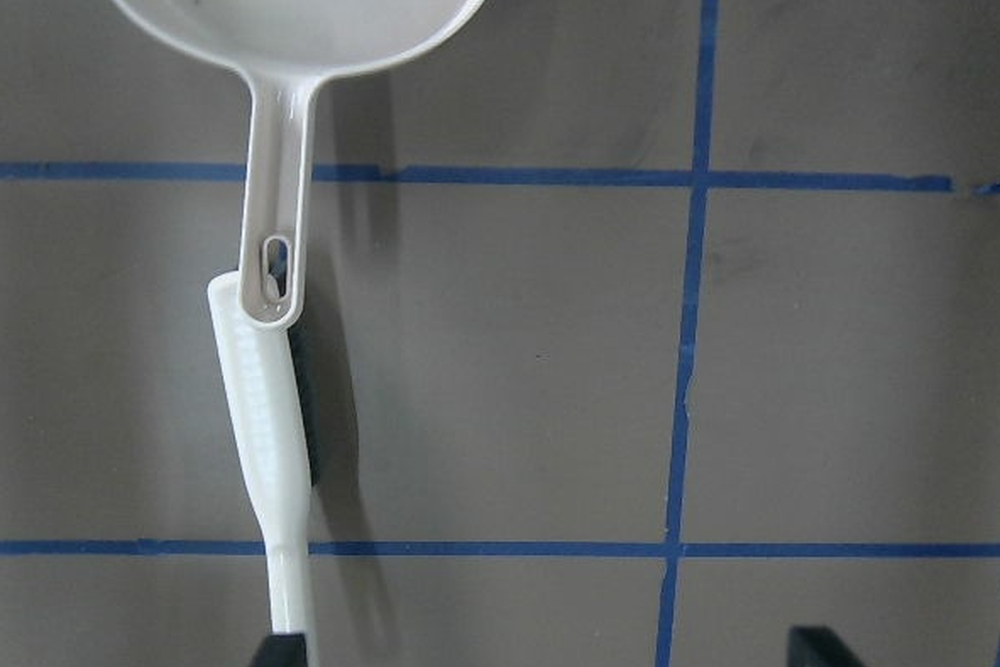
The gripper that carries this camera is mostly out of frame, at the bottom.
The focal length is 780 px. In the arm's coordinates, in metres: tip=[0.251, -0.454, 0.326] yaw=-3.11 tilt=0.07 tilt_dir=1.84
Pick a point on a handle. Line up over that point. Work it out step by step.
Handle: pixel (281, 126)
Spot straight below the gripper: (497, 371)
Offset right in the image ≈ -0.107 m
Offset up in the image ≈ 0.138 m
Image right, in the arm's axes = (cos(yaw), sin(yaw)) = (cos(-3.11), sin(-3.11)) = (-1.000, -0.032)
Image up, in the arm's axes = (-sin(yaw), cos(yaw)) = (0.032, -1.000)
Move = offset right × image right + offset up × image up = -0.107 × (-1.000, -0.032) + 0.138 × (0.032, -1.000) = (0.111, -0.135) m
Target = tip + move = (0.251, -0.454) + (0.111, -0.135) = (0.362, -0.589) m
Distance to move = √(0.111² + (-0.135)²) = 0.175 m
Lined up before moving (within 0.02 m)? 0.175 ≥ 0.02, so no
